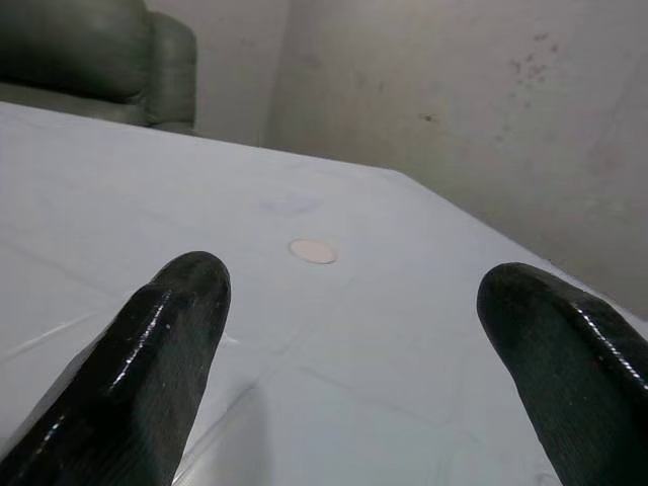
<question>Compare point (497, 68) with point (99, 190): which one is closer to the camera?</question>
<answer>Point (99, 190).</answer>
<question>Camera distance of point (263, 247)? No need to be exact.</question>
<answer>390 mm.</answer>
<question>From the camera's point of view, is point (432, 450) more than 500 mm away? True or false?</question>
<answer>False.</answer>
<question>which is deeper point (157, 237) or point (339, 349)</question>
<answer>Point (157, 237).</answer>
<question>Does the gap between the lens and point (472, 443) exceed 100 mm? True or false?</question>
<answer>True.</answer>
<question>Determine the distance from point (497, 68) to point (263, 247). No need to be exact.</question>
<answer>657 mm.</answer>
